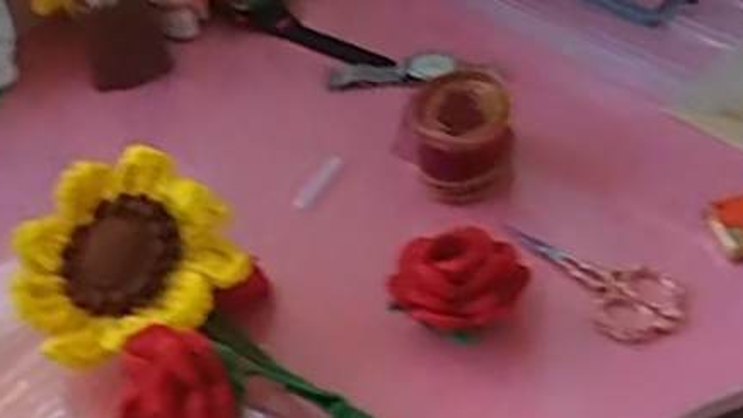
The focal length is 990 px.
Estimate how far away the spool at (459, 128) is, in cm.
57.8
